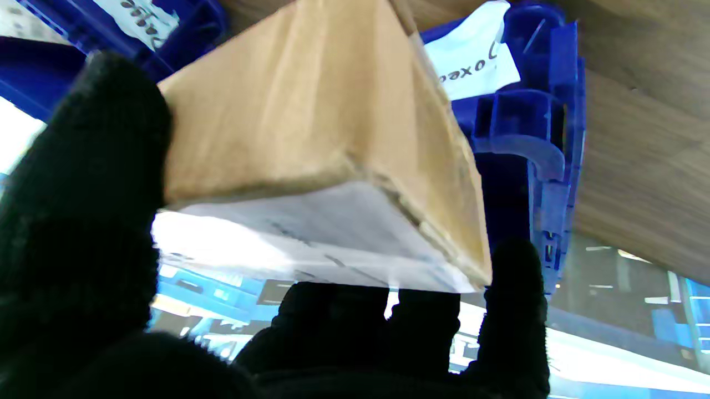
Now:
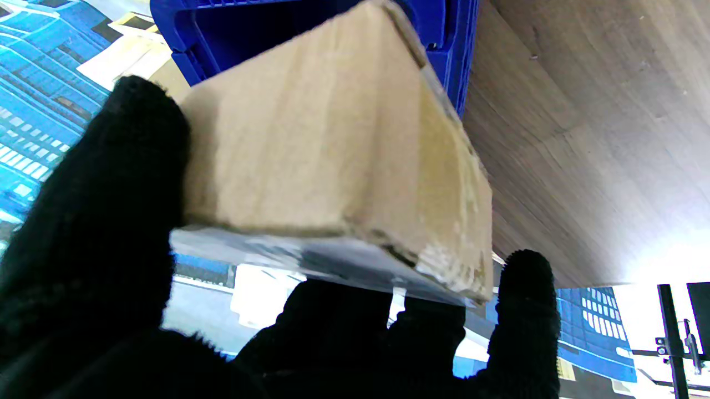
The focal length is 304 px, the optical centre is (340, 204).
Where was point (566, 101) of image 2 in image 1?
[689, 117]
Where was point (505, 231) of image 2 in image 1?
[655, 241]
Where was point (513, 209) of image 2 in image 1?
[657, 219]
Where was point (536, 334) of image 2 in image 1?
on the gripper
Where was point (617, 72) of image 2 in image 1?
out of view
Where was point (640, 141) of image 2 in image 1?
out of view
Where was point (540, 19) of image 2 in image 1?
[628, 60]
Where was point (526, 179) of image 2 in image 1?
[664, 191]
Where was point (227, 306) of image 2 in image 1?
hidden
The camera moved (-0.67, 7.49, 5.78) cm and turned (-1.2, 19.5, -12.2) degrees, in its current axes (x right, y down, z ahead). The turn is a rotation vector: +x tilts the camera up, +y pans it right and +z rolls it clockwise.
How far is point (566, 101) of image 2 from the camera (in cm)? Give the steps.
Same point in image 1: (689, 117)
Lens distortion: too large to triangulate
Depth by eye ≈ 29.8 cm
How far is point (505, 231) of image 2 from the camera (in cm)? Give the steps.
Same point in image 1: (655, 241)
Lens distortion: small
Corrected for the turn = (655, 241) rotated by (1.2, -19.5, 12.2) degrees = (482, 269)
Disparity in y = 269 - 231 = 38 px
Pixels from centre = 269 - 204 = 65 px
Depth = (focal length * move down - pixels from centre * move ahead) / disparity = (304 * 7.49 - 65 * 5.78) / 38 = (2276.96 - 375.7) / 38 = 1901.26 / 38 = 50.0 cm
